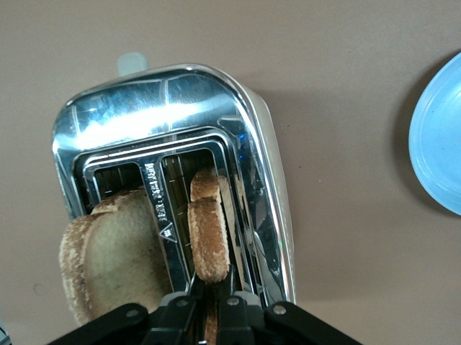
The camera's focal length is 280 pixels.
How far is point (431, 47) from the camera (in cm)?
29.8
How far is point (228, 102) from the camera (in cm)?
16.8
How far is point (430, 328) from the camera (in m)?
0.365
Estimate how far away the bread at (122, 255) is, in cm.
18.6
